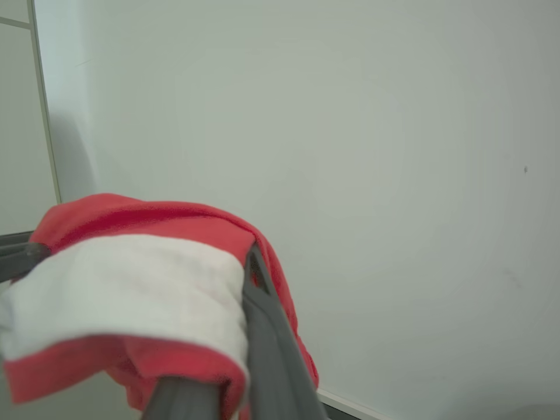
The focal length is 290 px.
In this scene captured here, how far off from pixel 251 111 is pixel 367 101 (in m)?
0.225

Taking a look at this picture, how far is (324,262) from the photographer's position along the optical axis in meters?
0.602

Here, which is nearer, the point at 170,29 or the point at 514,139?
the point at 514,139

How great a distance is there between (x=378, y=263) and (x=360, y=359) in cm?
23.0

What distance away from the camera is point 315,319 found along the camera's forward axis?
0.641 meters

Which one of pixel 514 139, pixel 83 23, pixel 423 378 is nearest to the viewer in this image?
pixel 514 139

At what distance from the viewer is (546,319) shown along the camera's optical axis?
0.458 meters

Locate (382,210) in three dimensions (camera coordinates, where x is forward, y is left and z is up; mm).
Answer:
(532, -178, -3)

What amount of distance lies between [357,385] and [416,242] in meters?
0.361

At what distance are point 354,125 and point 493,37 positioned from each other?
0.682 ft

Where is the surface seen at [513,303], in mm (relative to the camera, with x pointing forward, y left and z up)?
(474, -367, -147)

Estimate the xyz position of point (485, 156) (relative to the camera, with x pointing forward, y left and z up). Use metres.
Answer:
(0.453, -0.296, 0.078)

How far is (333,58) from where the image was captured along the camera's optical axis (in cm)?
51.3

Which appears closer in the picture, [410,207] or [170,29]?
[410,207]

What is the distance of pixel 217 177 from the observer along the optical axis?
2.217 ft

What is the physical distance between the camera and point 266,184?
0.621 metres

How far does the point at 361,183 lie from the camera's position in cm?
53.6

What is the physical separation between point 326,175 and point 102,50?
0.725m

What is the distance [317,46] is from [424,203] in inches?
12.71

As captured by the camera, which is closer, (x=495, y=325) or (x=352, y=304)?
(x=495, y=325)

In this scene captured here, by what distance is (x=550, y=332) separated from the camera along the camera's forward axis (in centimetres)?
45.8

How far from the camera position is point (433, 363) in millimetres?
547

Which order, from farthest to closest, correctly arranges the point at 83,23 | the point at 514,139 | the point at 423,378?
1. the point at 83,23
2. the point at 423,378
3. the point at 514,139
